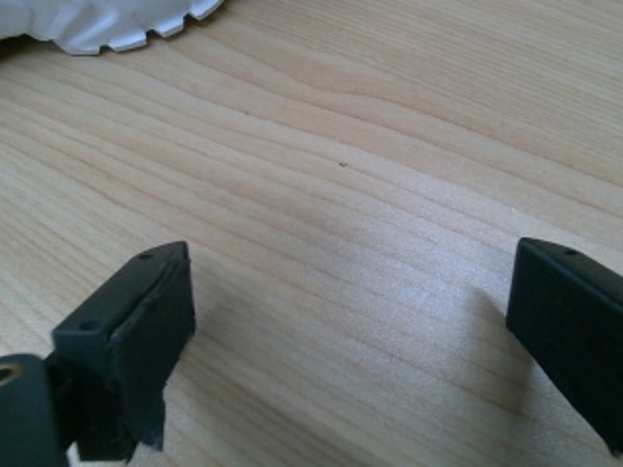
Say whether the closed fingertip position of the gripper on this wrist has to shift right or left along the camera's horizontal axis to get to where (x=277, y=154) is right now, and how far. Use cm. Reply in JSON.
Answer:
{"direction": "left", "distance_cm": 2.1}

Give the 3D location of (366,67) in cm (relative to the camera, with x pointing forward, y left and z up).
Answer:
(14.8, -1.9, 5.8)

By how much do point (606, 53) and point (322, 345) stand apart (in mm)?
145

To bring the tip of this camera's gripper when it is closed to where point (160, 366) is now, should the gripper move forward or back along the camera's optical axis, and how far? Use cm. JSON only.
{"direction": "back", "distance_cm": 4.1}

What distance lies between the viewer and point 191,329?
99mm

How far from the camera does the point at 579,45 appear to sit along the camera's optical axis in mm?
151

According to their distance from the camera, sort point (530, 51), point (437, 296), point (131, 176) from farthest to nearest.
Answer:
point (530, 51), point (131, 176), point (437, 296)

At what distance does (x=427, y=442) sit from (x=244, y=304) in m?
0.053

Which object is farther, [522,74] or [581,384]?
[522,74]

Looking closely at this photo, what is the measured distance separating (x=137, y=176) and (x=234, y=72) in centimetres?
5.1

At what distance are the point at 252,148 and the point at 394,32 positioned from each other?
74mm

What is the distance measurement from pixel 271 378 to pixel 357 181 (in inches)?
2.35

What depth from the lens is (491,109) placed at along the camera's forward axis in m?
0.137

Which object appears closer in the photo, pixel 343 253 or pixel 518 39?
pixel 343 253

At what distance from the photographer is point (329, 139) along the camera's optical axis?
0.434 ft

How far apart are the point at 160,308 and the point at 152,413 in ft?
0.054

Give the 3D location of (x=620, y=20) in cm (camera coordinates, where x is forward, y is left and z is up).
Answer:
(15.7, -11.6, 8.0)

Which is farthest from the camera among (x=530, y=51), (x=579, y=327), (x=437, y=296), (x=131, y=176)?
(x=530, y=51)

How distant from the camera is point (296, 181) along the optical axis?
12.5cm

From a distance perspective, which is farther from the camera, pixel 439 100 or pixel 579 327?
pixel 439 100

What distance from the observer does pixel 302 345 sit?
0.102 metres

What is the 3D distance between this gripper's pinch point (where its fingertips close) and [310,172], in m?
0.030

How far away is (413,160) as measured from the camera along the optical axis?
0.419 ft

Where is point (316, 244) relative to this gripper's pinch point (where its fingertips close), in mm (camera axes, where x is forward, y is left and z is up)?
(3, 9, 4)

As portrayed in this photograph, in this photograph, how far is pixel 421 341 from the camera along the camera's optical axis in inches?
4.00

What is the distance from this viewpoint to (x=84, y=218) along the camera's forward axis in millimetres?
120

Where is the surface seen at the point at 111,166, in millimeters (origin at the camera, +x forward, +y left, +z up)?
(129, 61, 20)
